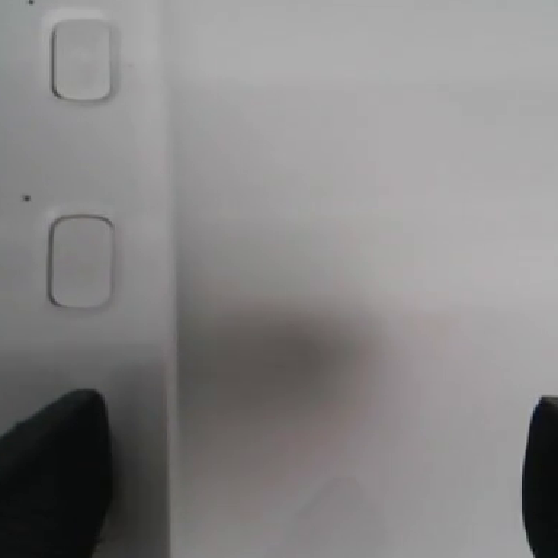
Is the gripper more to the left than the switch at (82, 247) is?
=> Nope.
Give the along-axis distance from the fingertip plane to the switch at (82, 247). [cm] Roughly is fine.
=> 2
